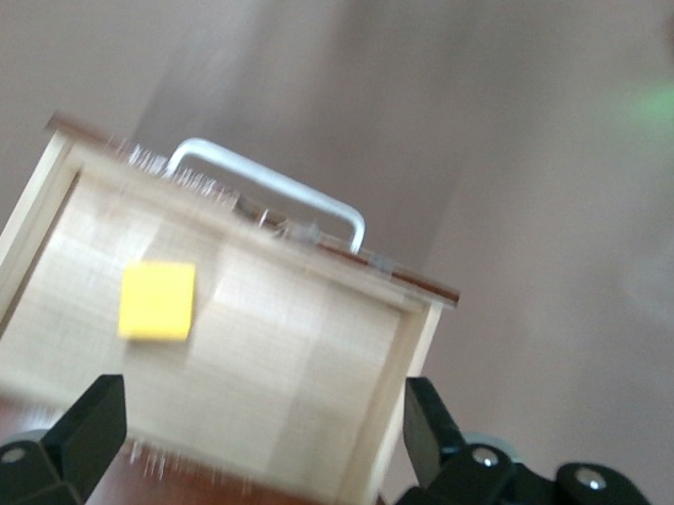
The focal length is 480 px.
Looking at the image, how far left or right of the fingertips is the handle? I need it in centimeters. Left 8.3 cm
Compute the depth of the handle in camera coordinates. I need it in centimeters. ~51.2 cm
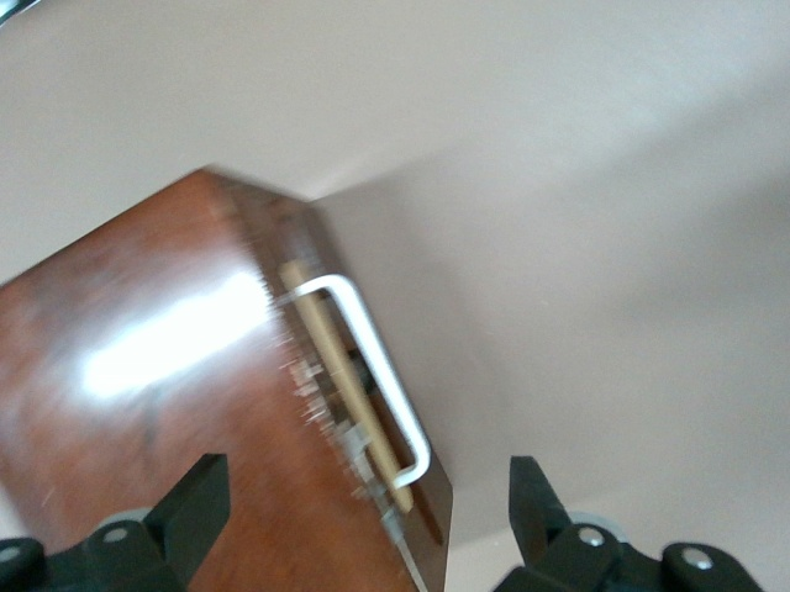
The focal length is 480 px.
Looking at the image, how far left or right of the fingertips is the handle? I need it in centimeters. Left 3.3 cm
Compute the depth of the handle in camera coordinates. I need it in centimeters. ~35.4 cm
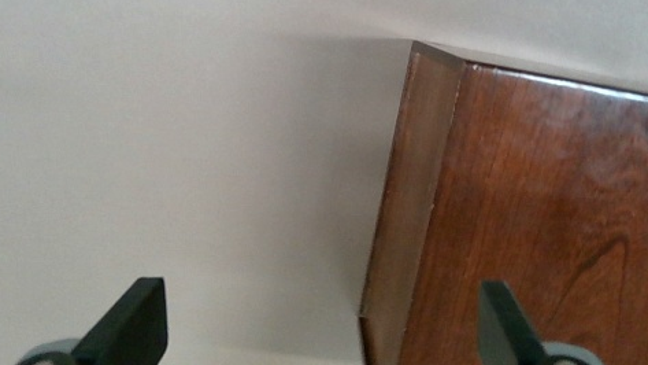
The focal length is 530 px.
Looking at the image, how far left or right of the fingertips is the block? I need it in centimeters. Right 19.7 cm
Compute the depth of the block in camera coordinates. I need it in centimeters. ~41.2 cm
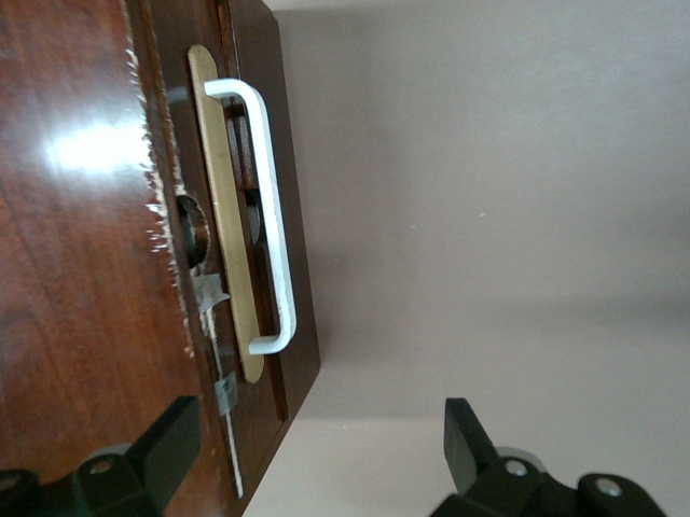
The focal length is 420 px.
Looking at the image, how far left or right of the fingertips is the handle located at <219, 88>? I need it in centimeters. Left 6.3 cm
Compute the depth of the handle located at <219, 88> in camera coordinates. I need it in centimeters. ~23.7 cm
